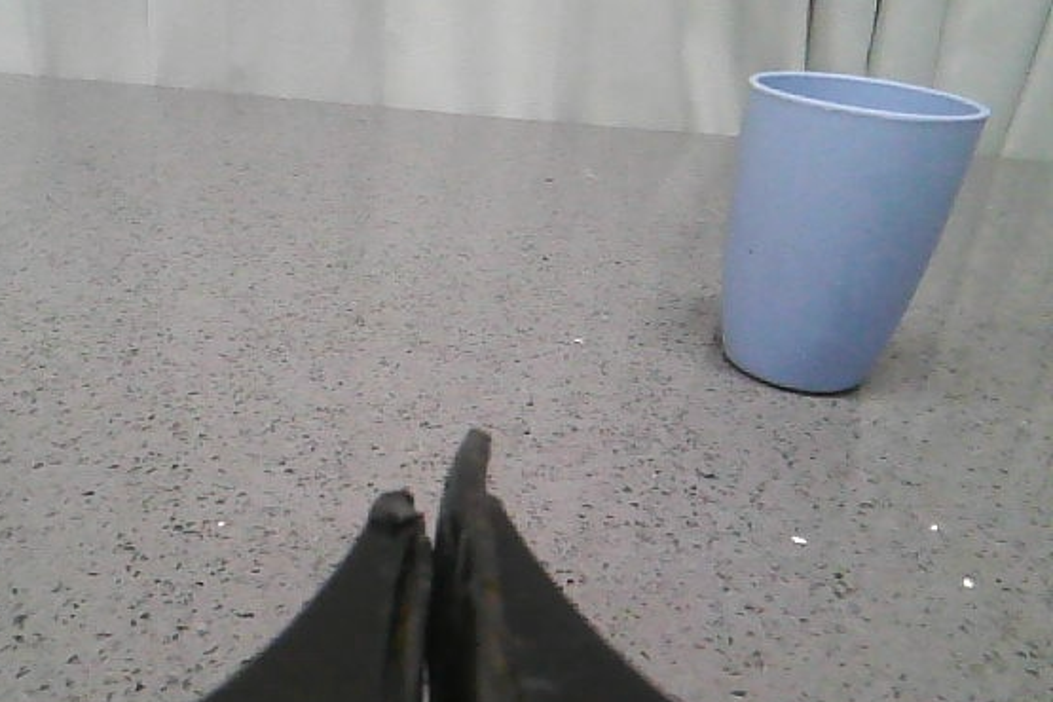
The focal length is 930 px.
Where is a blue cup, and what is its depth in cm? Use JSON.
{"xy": [852, 164], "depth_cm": 30.1}
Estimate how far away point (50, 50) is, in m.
0.742
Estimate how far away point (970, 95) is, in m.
0.767
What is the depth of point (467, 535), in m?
0.105
